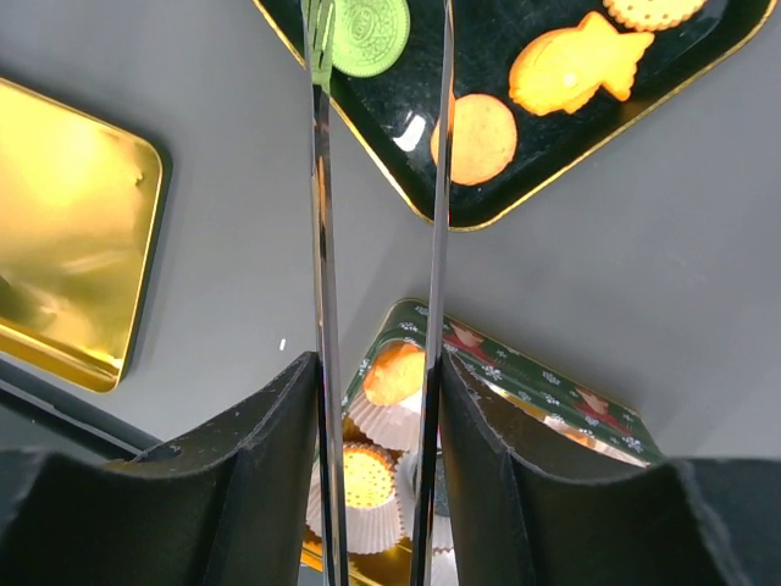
| fingertip approach distance the round orange cookie at x=483, y=122 | 135 mm |
| side shift to align with the round orange cookie at x=483, y=122 | 50 mm right |
| the paper cup at x=372, y=509 offset from gripper (L/R) | 7 mm left |
